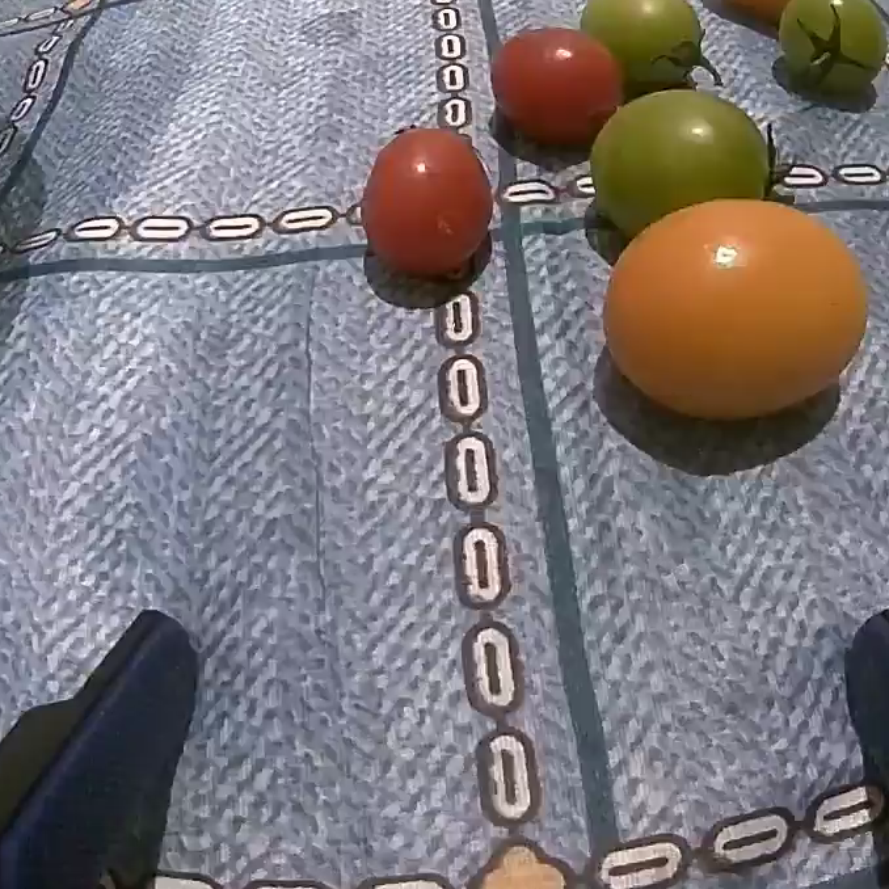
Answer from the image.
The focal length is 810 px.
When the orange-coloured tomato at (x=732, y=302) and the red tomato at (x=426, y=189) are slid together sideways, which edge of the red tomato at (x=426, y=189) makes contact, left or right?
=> right
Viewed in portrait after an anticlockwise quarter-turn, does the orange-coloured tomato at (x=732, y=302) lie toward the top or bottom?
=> top
